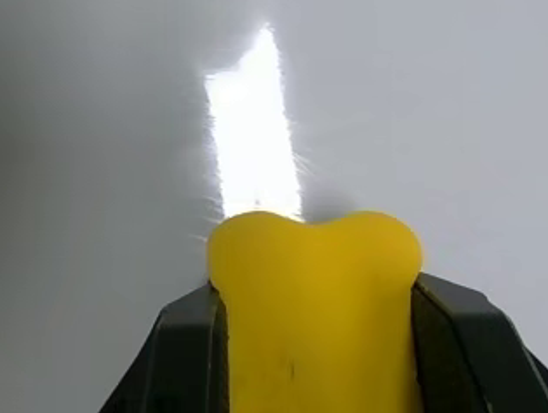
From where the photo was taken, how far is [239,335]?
88 millimetres

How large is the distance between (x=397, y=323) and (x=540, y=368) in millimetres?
22

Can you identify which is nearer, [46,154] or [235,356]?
[235,356]

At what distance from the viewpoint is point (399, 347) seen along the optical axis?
90 millimetres

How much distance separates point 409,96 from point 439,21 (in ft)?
0.055

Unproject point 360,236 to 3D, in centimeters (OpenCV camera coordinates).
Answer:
(1.2, 0.4, 9.8)

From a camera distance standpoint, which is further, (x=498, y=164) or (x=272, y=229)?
(x=498, y=164)

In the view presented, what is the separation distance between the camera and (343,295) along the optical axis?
0.305 feet

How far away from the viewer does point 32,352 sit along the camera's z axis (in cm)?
10.7

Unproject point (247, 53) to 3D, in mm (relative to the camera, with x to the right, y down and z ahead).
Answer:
(-5, -28, 127)

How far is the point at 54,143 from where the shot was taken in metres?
0.117

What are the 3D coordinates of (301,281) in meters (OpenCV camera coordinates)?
(0.004, 0.010, 0.093)

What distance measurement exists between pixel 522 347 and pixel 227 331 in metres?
0.036

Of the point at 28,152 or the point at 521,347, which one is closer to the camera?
the point at 521,347

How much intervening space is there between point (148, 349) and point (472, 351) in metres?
0.036

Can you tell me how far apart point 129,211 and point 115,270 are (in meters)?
0.010

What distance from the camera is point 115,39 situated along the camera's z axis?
0.123 m

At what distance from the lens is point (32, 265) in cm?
11.1

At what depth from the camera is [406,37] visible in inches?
5.19

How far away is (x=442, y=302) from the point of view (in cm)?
8.6

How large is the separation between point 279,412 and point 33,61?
0.076m
